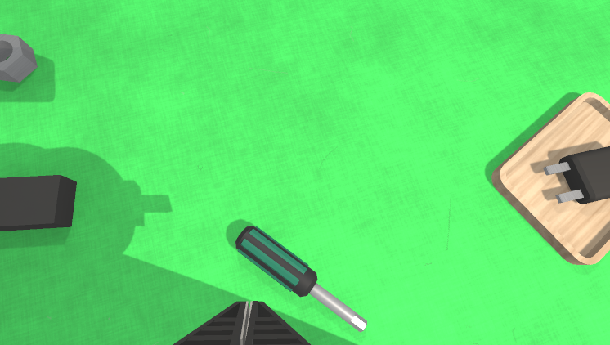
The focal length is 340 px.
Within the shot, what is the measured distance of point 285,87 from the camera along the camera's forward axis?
0.920 ft

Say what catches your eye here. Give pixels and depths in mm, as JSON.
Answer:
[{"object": "screwdriver", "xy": [291, 272], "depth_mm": 220}, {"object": "tray", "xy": [539, 190], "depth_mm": 266}, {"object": "block", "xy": [24, 203], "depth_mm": 221}, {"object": "nut", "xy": [1, 51], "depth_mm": 265}, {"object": "plug", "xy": [598, 174], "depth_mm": 254}]

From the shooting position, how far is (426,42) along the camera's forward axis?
30.2 centimetres

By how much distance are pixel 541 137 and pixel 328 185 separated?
0.565ft

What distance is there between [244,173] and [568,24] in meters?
0.33

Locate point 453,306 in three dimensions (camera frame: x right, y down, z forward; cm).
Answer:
(10.4, 9.4, 24.1)

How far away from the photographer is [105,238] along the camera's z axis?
0.24 metres

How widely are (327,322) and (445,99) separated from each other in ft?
0.66

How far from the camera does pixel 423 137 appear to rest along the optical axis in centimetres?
27.6

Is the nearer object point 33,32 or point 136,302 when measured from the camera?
point 136,302

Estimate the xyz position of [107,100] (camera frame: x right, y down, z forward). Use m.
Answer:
(-0.160, -0.058, 0.267)

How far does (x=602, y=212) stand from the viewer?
26.5cm

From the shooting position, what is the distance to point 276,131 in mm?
269

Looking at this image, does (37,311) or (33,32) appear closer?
(37,311)

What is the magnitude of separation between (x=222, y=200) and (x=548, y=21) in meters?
0.33

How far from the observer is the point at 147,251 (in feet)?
0.78

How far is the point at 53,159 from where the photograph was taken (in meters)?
0.25
